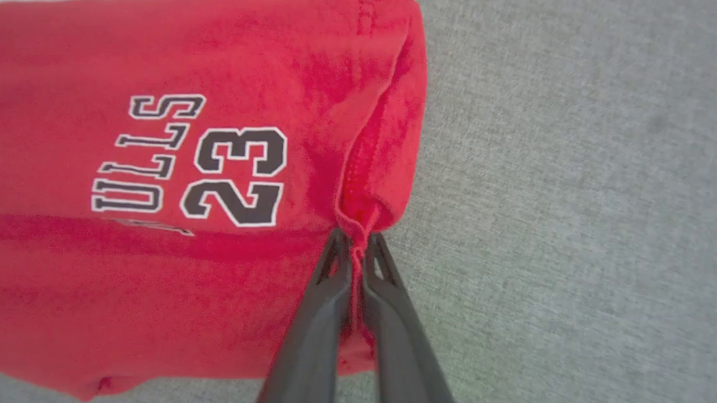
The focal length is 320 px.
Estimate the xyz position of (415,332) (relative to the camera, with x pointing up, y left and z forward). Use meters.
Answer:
(-0.028, -0.012, 0.068)

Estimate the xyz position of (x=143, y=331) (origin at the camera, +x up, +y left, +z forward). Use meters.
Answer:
(-0.044, 0.073, 0.105)

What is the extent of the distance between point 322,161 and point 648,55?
0.132 m

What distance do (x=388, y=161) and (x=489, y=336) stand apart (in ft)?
0.224

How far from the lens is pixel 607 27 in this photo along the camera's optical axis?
12.8cm

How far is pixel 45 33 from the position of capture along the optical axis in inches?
4.85

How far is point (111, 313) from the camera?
106mm

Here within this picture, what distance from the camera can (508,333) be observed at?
111 millimetres

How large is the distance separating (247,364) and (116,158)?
0.281 ft

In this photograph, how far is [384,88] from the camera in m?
0.110

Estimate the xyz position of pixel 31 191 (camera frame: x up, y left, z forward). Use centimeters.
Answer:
(0.4, 11.8, 10.8)

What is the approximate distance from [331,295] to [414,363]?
24 mm

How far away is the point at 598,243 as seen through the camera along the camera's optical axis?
0.377ft

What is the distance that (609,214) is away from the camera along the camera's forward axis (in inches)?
4.57

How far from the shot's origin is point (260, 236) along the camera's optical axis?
0.357 feet

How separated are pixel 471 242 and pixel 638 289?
2.34 inches

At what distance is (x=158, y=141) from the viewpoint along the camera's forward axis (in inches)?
4.45

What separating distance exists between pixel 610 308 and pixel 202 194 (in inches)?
5.68

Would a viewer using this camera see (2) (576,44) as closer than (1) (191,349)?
No
